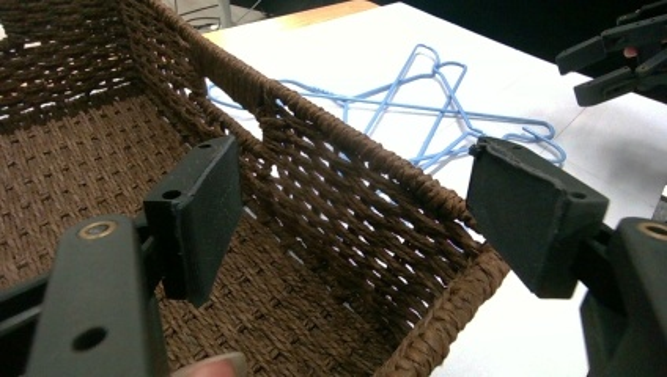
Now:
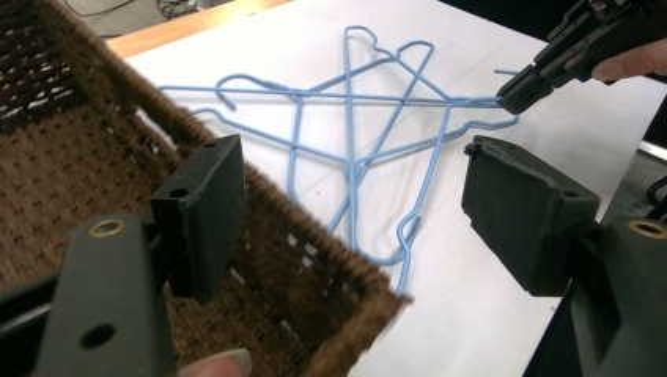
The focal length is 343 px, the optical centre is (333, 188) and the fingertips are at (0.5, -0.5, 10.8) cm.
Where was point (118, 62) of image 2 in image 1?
[208, 41]
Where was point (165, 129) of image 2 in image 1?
[249, 105]
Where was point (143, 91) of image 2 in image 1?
[235, 66]
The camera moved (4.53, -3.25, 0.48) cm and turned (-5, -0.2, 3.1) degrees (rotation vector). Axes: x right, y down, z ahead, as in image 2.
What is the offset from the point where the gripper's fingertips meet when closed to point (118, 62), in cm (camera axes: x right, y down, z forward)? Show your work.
Match in image 1: (208, 41)
Lens distortion: small
Without the rotation = (208, 41) rotated by (5, 0.2, -3.1) degrees = (195, 12)
Disparity in x = 195 - 118 = 77 px
Pixels from centre = 195 - 333 = -138 px
Depth = (focal length · move right - pixels from centre · move ahead) / disparity = (343 · 4.53 - (-138) · 0.48) / 77 = (1553.79 - (-66.24)) / 77 = 1620.03 / 77 = 21.0 cm
Right of the camera ≈ -13.3 cm
Down from the camera ≈ -7.9 cm
Offset = (right, down, depth) - fingertips = (-13.3, -7.9, 21.0) - (0.5, -0.5, 10.8) = (-13.8, -7.4, 10.2) cm
Would closing now pinch that exact spot? no
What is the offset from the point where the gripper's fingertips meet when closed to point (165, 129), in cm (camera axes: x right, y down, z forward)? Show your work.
Match in image 1: (249, 105)
Lens distortion: small
Without the rotation = (249, 105) rotated by (5, 0.2, -3.1) degrees = (243, 77)
Disparity in x = 243 - 165 = 78 px
Pixels from centre = 243 - 333 = -90 px
Depth = (focal length · move right - pixels from centre · move ahead) / disparity = (343 · 4.53 - (-90) · 0.48) / 78 = (1553.79 - (-43.2)) / 78 = 1596.99 / 78 = 20.5 cm
Right of the camera = (x - centre x) · depth / focal length = (165 - 333) · 20.5 / 343 = -10.0 cm
Down from the camera = (y - centre y) · depth / focal length = (129 - 188) · 20.5 / 343 = -3.5 cm
Offset = (right, down, depth) - fingertips = (-10.0, -3.5, 20.5) - (0.5, -0.5, 10.8) = (-10.5, -3.0, 9.7) cm
Would closing now pinch that exact spot? no
